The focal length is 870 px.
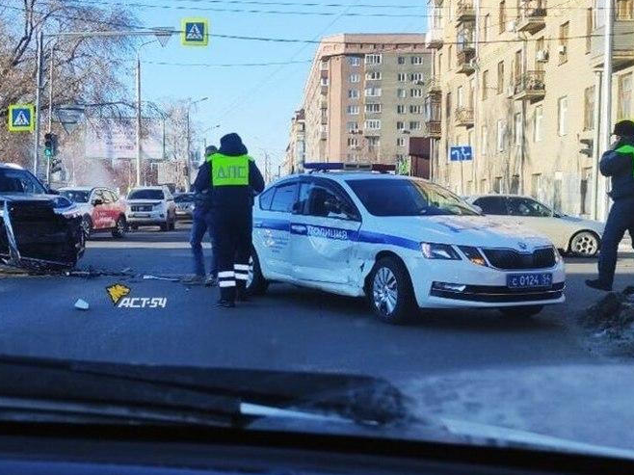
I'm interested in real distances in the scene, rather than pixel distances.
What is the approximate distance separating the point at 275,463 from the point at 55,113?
117 ft

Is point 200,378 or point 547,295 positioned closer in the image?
point 200,378

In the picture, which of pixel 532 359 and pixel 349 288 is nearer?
pixel 532 359

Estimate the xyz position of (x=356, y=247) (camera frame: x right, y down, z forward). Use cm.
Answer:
(42, 10, 925)

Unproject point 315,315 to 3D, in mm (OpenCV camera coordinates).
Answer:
(-16, 851, 9520)

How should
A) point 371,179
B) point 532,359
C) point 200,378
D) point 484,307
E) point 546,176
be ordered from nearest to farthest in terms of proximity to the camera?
point 200,378 < point 532,359 < point 484,307 < point 371,179 < point 546,176

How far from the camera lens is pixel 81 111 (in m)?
33.0

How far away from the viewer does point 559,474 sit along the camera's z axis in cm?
160

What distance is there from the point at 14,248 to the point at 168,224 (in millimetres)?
20965

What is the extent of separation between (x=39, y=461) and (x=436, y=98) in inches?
2314

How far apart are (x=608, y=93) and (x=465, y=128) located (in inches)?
1185

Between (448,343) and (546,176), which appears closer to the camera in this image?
(448,343)

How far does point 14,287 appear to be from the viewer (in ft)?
38.4

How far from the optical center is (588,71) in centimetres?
3460

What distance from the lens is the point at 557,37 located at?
38.1 meters

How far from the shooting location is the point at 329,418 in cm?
182

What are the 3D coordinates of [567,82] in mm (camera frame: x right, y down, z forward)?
(10566, -6531, 36846)

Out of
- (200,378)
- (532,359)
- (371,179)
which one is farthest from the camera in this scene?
(371,179)

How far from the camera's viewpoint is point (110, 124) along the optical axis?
38258 mm

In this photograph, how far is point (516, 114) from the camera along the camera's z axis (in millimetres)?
43684

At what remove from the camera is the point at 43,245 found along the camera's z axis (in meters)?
12.7

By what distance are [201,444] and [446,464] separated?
0.47 m

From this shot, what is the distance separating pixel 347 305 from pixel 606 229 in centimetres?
318
